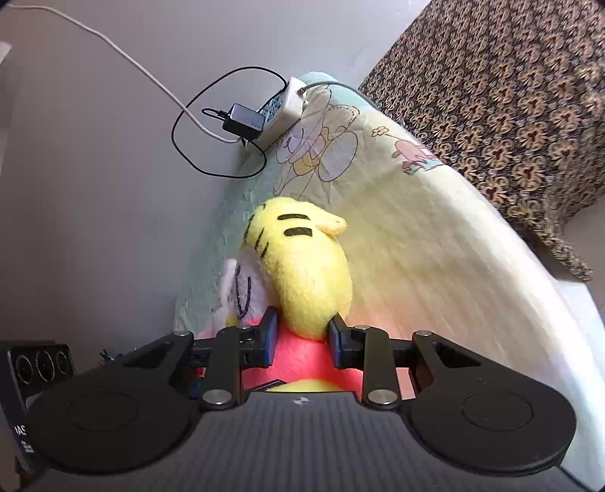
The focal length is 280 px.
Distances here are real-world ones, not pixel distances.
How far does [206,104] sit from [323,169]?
1.208 ft

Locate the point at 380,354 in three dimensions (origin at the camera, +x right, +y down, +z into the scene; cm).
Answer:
(2.3, 3.3, 7.8)

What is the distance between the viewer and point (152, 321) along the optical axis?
35.40 inches

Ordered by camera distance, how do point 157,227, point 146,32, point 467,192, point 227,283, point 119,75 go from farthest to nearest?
1. point 157,227
2. point 119,75
3. point 146,32
4. point 227,283
5. point 467,192

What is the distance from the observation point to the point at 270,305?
139 millimetres

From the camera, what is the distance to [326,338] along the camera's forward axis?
0.419 feet

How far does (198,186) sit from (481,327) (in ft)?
2.124

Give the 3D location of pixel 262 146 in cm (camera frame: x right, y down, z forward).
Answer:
(-7.7, -18.6, 50.1)

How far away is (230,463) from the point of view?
0.035 metres

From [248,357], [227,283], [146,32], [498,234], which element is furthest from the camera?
[146,32]

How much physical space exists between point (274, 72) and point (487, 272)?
21.82 inches

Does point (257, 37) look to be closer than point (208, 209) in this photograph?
Yes

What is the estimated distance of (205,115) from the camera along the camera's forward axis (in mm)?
532

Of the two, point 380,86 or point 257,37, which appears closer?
point 257,37

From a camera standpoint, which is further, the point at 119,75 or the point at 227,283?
the point at 119,75

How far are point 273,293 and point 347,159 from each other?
0.643 ft

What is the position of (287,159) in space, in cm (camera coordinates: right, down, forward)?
(-2.6, -13.2, 41.9)

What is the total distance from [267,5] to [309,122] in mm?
302

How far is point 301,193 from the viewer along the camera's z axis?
0.346 metres

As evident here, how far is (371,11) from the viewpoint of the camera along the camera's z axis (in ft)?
1.444

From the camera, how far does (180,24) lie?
0.386 m

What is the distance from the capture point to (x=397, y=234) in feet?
0.657

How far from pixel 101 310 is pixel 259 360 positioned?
3.365 feet
